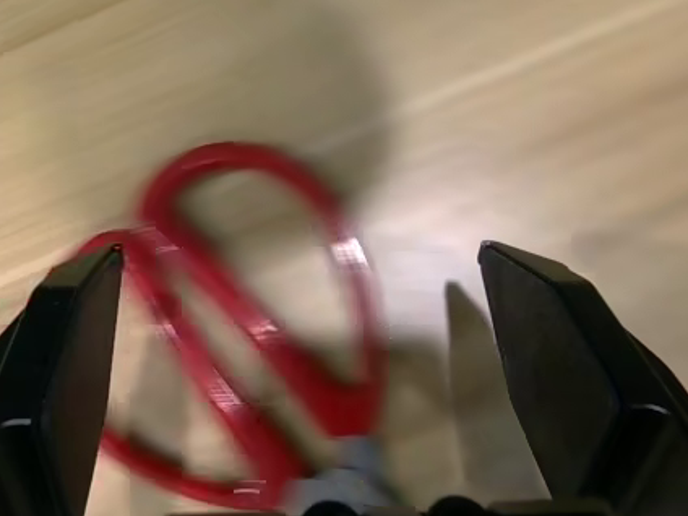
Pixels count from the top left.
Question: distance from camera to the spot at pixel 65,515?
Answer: Close to 88mm.

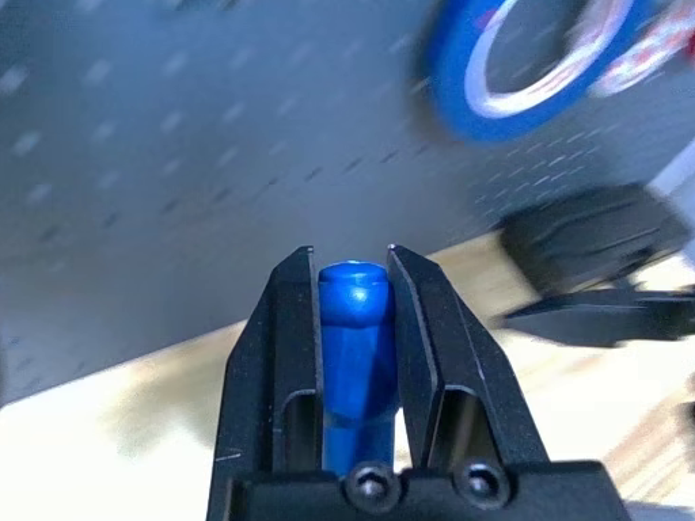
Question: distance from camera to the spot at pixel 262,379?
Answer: Close to 88mm.

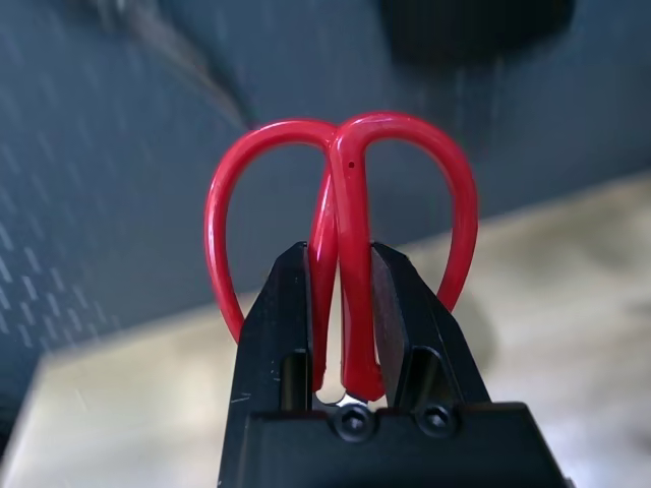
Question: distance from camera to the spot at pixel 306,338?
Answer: Close to 86mm.

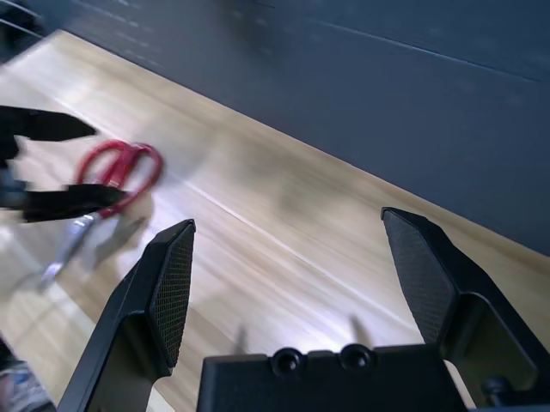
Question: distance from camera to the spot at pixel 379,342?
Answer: Close to 228mm.

